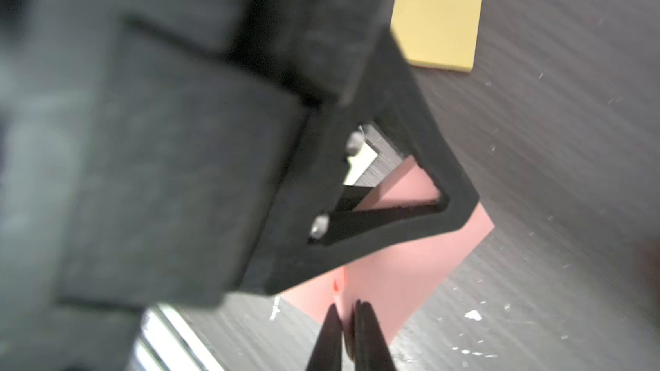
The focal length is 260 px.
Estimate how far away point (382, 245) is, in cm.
8.2
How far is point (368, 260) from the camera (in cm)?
9.2
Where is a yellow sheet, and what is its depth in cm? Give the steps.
Location: (437, 4)
Opposite edges: (392, 14), (478, 26)
Apparent size = √((478 - 392)² + (26 - 14)²) = 87 px
Real size ≈ 7.4 cm
Depth = focal length · real size / apparent size = 260 · 7.4 / 87 = 22.1 cm
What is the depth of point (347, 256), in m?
0.075
